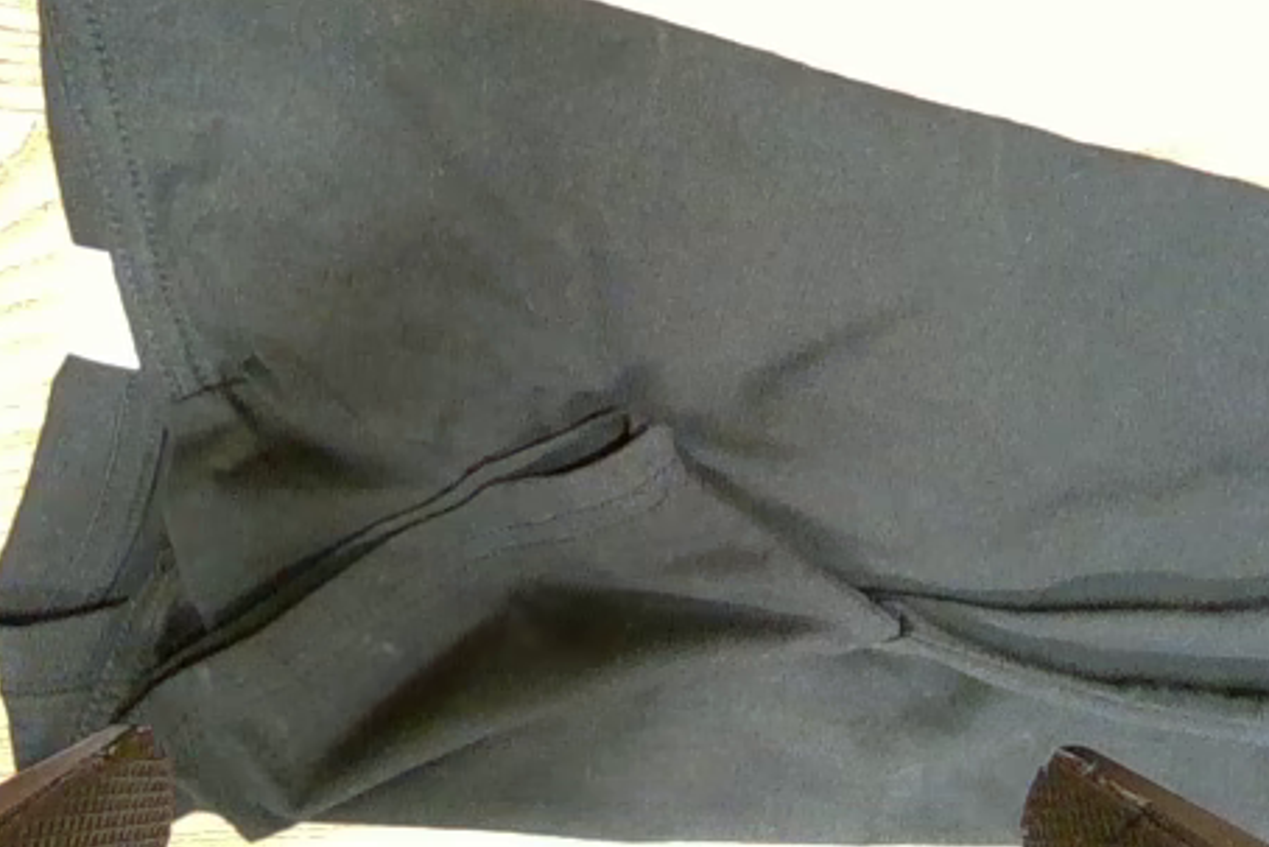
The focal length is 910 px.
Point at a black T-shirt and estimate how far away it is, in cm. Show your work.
Pixel: (753, 443)
Edges: (735, 838), (745, 52)
Size in the image = sqrt((745 - 735)^2 + (838 - 52)^2) = 786 px
Physical size: about 21.6 cm
Distance = focal length * physical size / size in the image = 910 * 21.6 / 786 = 25.0 cm
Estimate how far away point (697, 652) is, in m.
0.250
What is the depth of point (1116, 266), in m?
0.243
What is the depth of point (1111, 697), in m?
0.258
